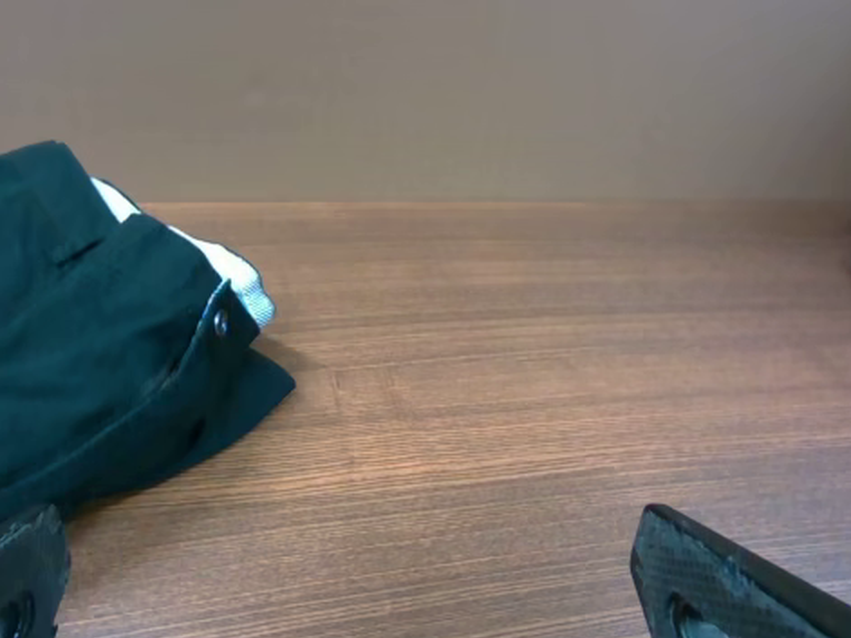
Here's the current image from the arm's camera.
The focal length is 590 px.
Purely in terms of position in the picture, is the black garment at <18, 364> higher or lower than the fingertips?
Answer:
Higher
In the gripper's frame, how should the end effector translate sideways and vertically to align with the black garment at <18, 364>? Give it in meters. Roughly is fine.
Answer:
Left: 0.15 m; down: 0.06 m
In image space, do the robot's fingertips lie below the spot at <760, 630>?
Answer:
No
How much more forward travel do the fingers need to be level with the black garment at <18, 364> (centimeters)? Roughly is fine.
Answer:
16 cm
